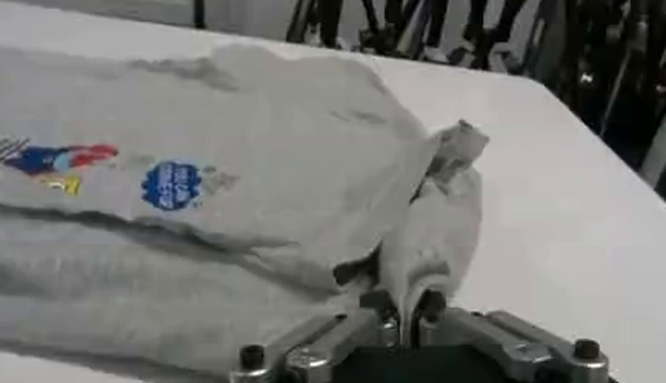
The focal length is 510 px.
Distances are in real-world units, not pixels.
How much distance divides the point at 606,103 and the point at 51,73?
3.957 ft

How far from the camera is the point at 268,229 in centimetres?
29.2

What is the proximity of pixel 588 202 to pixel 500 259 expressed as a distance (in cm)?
13.4

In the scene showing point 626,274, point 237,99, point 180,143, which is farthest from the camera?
point 237,99

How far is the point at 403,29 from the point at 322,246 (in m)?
1.004

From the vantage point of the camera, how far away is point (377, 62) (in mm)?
642

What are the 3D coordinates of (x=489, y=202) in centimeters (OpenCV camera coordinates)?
(12.4, 0.8, 39.0)

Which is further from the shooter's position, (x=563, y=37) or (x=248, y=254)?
(x=563, y=37)

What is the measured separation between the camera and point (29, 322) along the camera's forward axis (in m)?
0.239

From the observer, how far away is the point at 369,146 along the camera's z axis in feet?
1.359

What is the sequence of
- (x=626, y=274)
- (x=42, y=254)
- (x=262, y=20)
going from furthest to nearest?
(x=262, y=20) > (x=626, y=274) > (x=42, y=254)

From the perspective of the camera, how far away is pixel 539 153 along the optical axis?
47.7 cm

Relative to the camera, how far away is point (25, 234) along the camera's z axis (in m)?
0.281

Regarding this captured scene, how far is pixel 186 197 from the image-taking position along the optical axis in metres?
0.320

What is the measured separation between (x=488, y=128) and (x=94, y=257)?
38.4 centimetres

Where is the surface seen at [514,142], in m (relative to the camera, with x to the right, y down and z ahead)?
(0.181, -0.049, 0.490)

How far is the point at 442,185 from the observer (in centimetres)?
34.9

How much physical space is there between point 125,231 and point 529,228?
26.9 centimetres

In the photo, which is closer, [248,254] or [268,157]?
[248,254]

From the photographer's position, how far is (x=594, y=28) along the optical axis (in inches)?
45.98

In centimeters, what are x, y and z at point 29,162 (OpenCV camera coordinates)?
(-18.8, -1.8, 34.0)

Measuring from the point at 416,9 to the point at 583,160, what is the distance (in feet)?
2.695
